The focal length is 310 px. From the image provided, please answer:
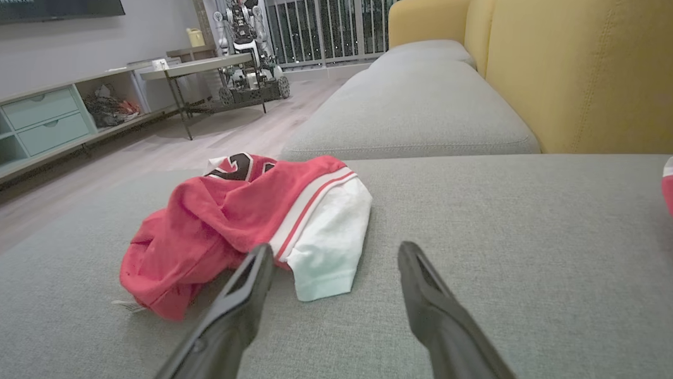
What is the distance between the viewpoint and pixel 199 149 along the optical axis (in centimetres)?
199.3

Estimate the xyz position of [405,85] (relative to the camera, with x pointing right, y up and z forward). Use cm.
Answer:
(21.4, 32.2, 99.1)

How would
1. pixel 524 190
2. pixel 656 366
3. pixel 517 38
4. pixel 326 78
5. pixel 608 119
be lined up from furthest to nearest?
pixel 326 78 > pixel 517 38 > pixel 608 119 > pixel 524 190 > pixel 656 366

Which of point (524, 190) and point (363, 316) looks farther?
point (524, 190)

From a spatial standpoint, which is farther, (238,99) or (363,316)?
(238,99)

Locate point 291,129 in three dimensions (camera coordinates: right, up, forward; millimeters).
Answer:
(-299, 399, 2106)

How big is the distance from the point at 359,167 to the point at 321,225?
0.725 feet

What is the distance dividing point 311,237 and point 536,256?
18.2cm

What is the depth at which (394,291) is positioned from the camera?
0.796 feet

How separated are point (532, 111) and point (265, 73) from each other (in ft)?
9.025

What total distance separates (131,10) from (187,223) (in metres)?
3.321

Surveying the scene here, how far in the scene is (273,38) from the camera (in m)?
3.940

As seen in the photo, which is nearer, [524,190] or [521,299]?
[521,299]

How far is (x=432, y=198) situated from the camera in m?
0.349

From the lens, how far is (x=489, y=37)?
1.372m

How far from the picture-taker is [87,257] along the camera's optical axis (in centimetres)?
34.7

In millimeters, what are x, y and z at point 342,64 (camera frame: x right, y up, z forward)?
(76, 1480, 3785)

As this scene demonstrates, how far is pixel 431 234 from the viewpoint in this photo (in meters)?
0.293

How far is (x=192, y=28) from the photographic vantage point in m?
3.253

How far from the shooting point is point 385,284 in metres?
0.249

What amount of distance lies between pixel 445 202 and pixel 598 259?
0.136 m

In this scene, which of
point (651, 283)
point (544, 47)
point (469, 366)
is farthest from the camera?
point (544, 47)

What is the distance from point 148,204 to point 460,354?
0.495 metres
